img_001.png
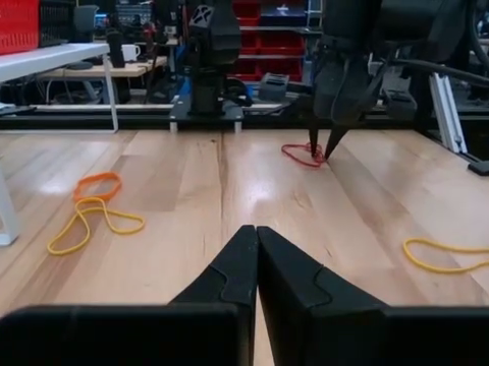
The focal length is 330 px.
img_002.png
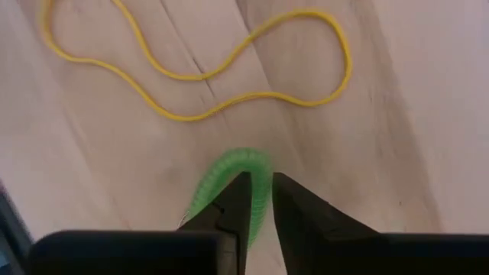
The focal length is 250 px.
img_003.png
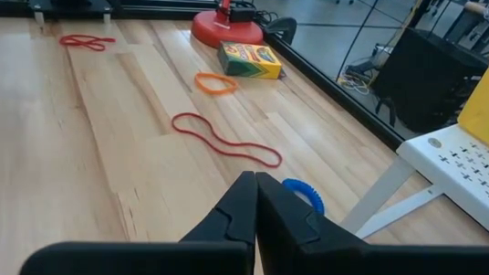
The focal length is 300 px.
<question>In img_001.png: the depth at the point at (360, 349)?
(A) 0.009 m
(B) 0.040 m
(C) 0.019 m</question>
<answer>B</answer>
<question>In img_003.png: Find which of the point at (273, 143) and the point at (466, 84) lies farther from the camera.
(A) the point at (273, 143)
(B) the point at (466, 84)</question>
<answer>B</answer>
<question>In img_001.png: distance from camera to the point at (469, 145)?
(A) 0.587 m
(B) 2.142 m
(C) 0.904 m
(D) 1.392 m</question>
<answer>A</answer>
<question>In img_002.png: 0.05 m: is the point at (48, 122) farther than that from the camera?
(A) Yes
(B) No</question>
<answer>A</answer>
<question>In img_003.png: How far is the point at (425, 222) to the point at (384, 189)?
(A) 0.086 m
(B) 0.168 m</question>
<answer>B</answer>
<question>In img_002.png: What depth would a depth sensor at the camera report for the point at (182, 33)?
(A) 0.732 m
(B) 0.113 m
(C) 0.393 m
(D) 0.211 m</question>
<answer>B</answer>
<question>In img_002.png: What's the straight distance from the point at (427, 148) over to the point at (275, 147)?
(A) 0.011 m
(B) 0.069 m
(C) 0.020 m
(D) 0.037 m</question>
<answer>B</answer>
